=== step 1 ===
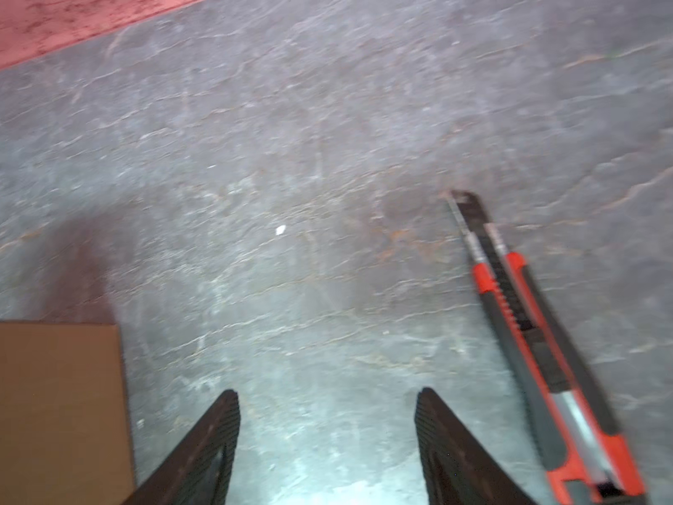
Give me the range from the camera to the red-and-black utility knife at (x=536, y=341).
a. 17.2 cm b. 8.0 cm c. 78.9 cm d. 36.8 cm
a
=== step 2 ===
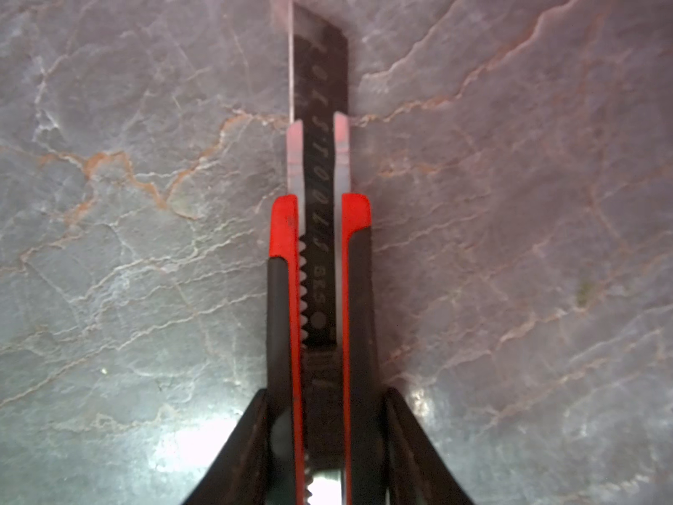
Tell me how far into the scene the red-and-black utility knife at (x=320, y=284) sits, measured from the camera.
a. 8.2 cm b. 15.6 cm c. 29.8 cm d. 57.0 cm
a
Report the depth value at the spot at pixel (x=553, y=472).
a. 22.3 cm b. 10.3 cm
b
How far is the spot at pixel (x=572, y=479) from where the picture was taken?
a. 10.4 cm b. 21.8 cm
a
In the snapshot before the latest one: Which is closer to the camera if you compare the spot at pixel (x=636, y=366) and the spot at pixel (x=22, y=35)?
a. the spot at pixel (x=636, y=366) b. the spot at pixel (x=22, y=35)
a
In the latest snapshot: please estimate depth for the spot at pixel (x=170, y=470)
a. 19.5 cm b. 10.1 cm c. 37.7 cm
b
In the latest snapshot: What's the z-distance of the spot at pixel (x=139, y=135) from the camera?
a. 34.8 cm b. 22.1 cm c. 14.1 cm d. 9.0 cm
d
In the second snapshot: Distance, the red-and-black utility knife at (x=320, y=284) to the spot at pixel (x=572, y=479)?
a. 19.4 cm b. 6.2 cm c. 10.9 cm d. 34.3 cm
c
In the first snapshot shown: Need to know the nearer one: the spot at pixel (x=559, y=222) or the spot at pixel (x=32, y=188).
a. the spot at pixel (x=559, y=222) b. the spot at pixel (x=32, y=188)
a
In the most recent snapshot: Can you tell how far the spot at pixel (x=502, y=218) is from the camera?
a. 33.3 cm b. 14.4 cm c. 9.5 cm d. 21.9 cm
c
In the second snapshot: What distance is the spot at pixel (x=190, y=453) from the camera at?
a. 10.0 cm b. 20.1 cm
a
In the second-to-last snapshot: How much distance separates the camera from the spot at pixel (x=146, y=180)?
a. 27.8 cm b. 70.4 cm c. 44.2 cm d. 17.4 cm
a
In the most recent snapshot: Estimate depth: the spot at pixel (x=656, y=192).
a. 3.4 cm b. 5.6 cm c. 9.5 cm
c
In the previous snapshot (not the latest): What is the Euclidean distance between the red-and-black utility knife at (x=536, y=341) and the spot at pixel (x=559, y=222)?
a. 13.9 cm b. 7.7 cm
b
